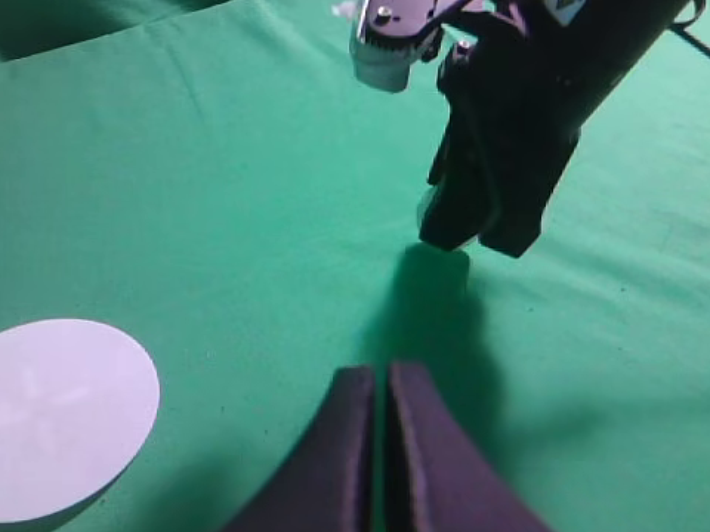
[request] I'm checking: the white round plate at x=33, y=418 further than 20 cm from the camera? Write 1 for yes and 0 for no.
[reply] 1
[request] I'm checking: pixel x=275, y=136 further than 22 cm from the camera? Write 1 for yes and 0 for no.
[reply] 1
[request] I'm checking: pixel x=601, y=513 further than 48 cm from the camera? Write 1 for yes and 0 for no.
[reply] 0
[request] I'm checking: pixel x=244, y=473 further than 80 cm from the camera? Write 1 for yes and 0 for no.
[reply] 0
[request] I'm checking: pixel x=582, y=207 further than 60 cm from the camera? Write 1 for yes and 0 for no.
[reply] 0
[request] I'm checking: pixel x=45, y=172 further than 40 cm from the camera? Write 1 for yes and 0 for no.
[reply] 1
